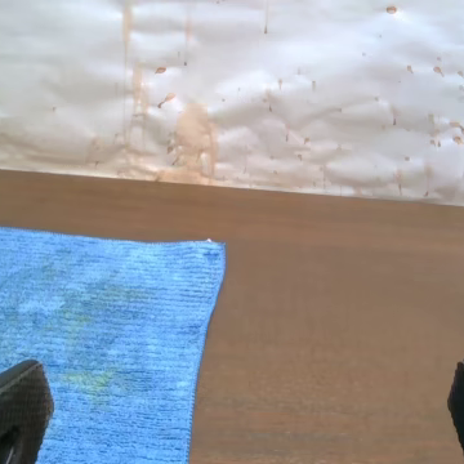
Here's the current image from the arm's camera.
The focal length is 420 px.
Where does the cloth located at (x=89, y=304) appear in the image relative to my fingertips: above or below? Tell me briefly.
In the image, the cloth located at (x=89, y=304) is above the fingertips.

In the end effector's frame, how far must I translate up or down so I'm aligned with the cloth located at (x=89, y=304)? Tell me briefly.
It's 15 centimeters down.

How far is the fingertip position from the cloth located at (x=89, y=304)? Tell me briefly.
Distance is 31 centimeters.

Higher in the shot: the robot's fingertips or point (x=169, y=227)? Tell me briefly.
In the shot, point (x=169, y=227) appears higher than the robot's fingertips.

